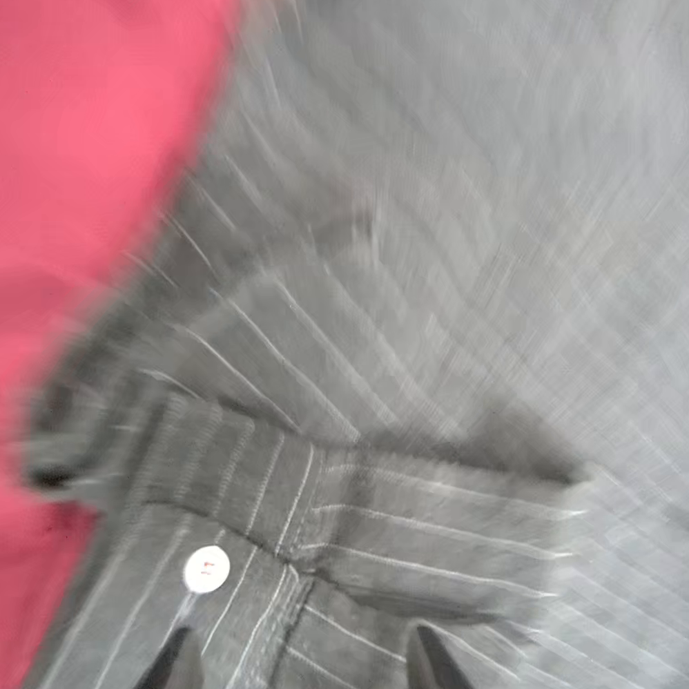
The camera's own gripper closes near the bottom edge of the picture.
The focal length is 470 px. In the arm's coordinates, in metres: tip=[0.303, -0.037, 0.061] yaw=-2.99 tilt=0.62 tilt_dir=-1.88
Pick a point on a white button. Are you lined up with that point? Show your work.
White button: pixel (207, 563)
Where the gripper would land if lowered straight down: (254, 590)
Offset right in the picture ≈ -0.014 m
Offset up in the picture ≈ 0.008 m
Picture right, in the arm's axes = (cos(yaw), sin(yaw)) = (cos(-2.99), sin(-2.99)) = (-0.989, -0.151)
Picture up, in the arm's axes = (-sin(yaw), cos(yaw)) = (0.151, -0.989)
Move = offset right × picture right + offset up × picture up = -0.014 × (-0.989, -0.151) + 0.008 × (0.151, -0.989) = (0.015, -0.006) m
New position = tip + move = (0.303, -0.037) + (0.015, -0.006) = (0.318, -0.043) m
Length of the move = √(0.015² + (-0.006)²) = 0.016 m
Lined up (within 0.02 m)? 0.016 < 0.02, so yes
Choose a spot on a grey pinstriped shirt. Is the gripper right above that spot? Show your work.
Grey pinstriped shirt: pixel (455, 373)
Where the gripper would land if lowered straight down: (254, 590)
Offset right in the picture ≈ 0.073 m
Offset up in the picture ≈ 0.062 m
Picture right, in the arm's axes = (cos(yaw), sin(yaw)) = (cos(-2.99), sin(-2.99)) = (-0.989, -0.151)
Picture up, in the arm's axes = (-sin(yaw), cos(yaw)) = (0.151, -0.989)
Move = offset right × picture right + offset up × picture up = 0.073 × (-0.989, -0.151) + 0.062 × (0.151, -0.989) = (-0.063, -0.072) m
New position = tip + move = (0.303, -0.037) + (-0.063, -0.072) = (0.240, -0.109) m
Length of the move = √((-0.063)² + (-0.072)²) = 0.096 m
Lined up (within 0.02 m)? 0.096 ≥ 0.02, so no
